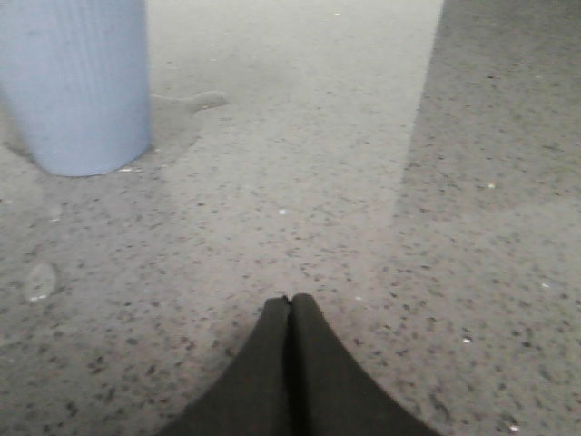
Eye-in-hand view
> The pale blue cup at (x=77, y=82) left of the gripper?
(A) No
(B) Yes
(B) Yes
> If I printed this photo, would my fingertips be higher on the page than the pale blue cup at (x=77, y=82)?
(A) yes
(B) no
(B) no
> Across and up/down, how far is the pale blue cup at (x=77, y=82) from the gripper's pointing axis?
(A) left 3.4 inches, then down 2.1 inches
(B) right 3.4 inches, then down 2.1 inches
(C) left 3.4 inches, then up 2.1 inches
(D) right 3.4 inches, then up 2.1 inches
(C) left 3.4 inches, then up 2.1 inches
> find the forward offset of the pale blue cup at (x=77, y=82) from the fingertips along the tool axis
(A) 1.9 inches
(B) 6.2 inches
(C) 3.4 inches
(C) 3.4 inches
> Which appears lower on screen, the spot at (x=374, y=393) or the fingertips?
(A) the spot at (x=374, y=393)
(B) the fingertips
(A) the spot at (x=374, y=393)
